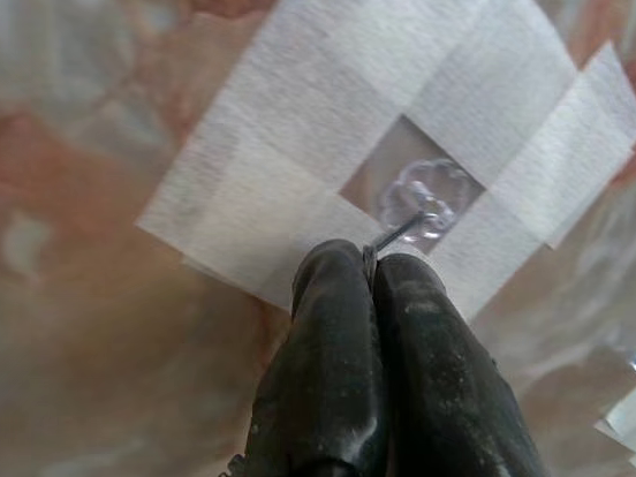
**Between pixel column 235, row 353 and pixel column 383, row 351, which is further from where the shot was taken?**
Pixel column 235, row 353

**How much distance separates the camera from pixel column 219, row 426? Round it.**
Approximately 13cm

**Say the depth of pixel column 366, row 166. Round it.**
Approximately 11cm

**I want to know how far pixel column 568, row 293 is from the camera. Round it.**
Approximately 15cm

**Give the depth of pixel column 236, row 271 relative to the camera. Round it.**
Approximately 11cm

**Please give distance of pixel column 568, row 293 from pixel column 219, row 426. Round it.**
Approximately 12cm

